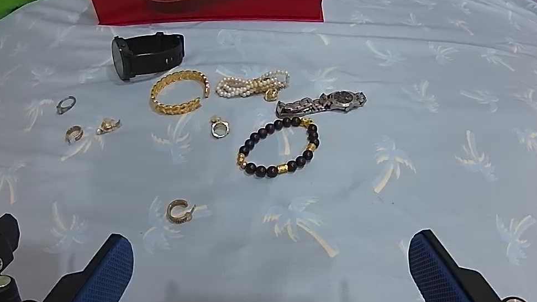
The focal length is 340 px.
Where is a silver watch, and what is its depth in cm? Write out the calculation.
Position in the image: (345, 101)
Edges: (276, 108), (366, 98)
Size in the image = sqrt((366 - 276)**2 + (108 - 98)**2) = 91 px
True size ~ 8.5 cm
Depth = focal length * true size / size in the image = 340 * 8.5 / 91 = 31.8 cm
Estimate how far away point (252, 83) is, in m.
0.316
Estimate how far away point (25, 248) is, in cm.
20.4
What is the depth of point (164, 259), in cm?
20.9
